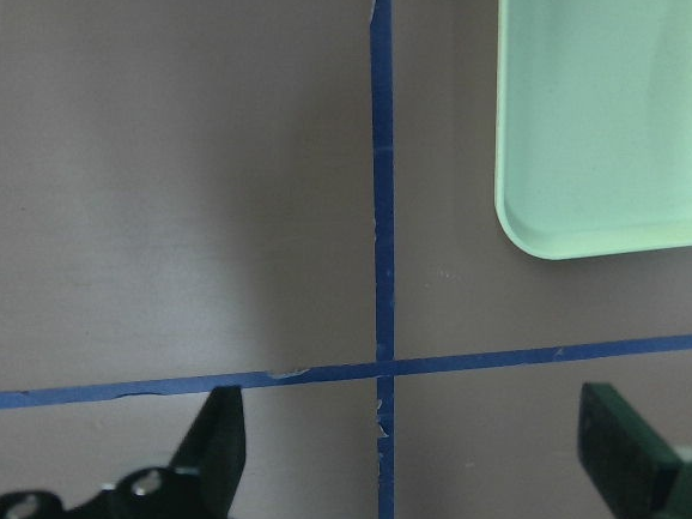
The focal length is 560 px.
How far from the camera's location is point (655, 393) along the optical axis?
327 millimetres

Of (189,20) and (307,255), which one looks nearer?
(189,20)

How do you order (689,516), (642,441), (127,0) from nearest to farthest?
(689,516)
(642,441)
(127,0)

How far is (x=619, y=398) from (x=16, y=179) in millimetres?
256

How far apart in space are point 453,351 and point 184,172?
0.546 ft

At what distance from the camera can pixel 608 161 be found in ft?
0.891

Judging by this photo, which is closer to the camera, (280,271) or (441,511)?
(280,271)

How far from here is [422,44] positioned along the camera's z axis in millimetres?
247

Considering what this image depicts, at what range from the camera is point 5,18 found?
23.2 centimetres

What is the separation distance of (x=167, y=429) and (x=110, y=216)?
121 mm

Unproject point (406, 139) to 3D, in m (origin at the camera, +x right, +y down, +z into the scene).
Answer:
(0.028, -0.056, 0.261)

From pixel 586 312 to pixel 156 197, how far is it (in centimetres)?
23.1

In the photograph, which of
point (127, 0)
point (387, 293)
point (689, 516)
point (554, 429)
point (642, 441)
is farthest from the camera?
point (554, 429)

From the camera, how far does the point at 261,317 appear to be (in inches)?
11.37

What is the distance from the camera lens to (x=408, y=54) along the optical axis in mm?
248

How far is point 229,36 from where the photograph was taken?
0.241 metres

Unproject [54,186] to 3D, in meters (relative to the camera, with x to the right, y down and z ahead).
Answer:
(-0.131, -0.033, 0.258)

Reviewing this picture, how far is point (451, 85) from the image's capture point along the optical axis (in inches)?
10.01

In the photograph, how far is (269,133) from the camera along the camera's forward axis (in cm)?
25.6

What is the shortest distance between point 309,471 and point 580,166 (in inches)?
8.84

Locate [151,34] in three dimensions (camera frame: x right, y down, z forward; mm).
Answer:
(-81, -94, 238)

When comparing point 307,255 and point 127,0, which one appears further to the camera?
point 307,255

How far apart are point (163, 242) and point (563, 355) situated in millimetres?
223
